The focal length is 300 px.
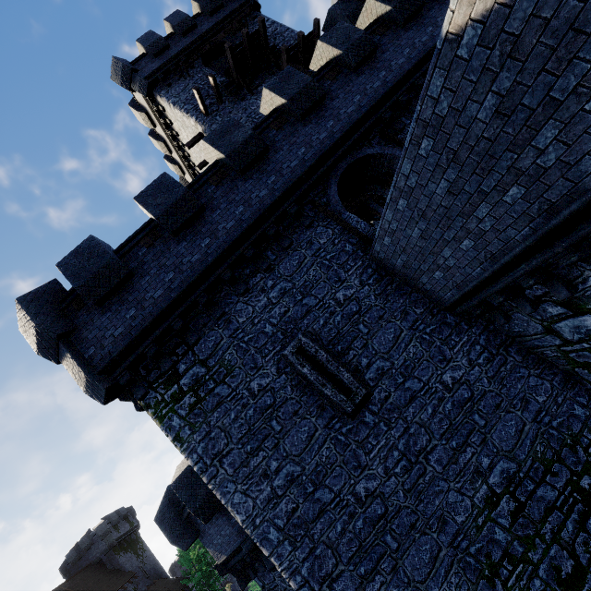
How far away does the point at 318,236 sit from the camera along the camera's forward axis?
30.9ft

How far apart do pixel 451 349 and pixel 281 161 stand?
7845 millimetres

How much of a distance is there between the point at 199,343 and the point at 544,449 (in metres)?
9.14

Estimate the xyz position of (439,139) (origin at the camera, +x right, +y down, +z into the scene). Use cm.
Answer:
(220, -238, 452)

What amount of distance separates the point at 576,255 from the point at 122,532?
61.7 m

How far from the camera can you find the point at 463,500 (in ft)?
22.4

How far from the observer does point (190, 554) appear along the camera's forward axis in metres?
43.4

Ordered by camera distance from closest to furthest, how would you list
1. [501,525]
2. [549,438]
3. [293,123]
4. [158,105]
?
[501,525] → [549,438] → [293,123] → [158,105]

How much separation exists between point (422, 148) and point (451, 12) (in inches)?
69.0

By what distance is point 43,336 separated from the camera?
833cm

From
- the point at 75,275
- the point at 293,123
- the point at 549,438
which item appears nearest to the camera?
the point at 549,438

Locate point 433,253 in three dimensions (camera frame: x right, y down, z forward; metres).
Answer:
(3.13, -0.95, 6.69)

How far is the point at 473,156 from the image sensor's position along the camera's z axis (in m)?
4.35

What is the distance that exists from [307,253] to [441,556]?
26.6ft

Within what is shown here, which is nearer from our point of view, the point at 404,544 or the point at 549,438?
the point at 404,544

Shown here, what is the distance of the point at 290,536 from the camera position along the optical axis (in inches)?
271

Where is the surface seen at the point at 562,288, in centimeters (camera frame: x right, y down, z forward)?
(490, -13, 542)

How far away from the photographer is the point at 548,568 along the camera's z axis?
20.7 ft

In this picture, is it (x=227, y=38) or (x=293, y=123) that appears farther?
(x=227, y=38)

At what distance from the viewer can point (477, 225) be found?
5242 millimetres

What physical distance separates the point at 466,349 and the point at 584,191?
512 centimetres

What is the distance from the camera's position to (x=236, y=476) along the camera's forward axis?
739 cm

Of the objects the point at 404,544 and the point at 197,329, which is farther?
the point at 197,329
